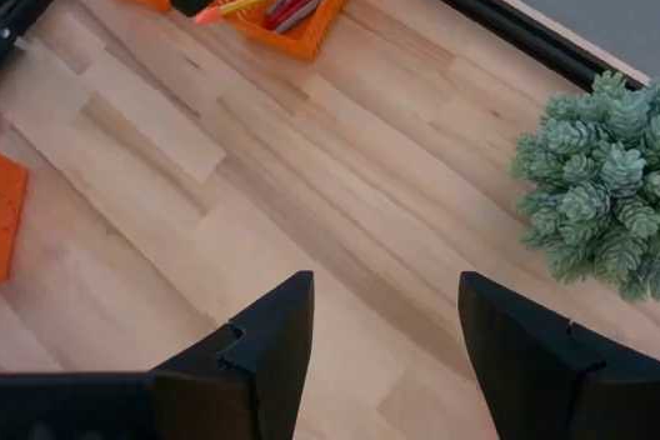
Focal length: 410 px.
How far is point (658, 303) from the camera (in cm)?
33.0
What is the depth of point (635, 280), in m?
0.248
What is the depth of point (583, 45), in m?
0.359
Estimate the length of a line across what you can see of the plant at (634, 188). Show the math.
Actual size ≈ 12.7 cm
Edges: (634, 91), (634, 299)
Size in the image = 299 - 91 = 208 px
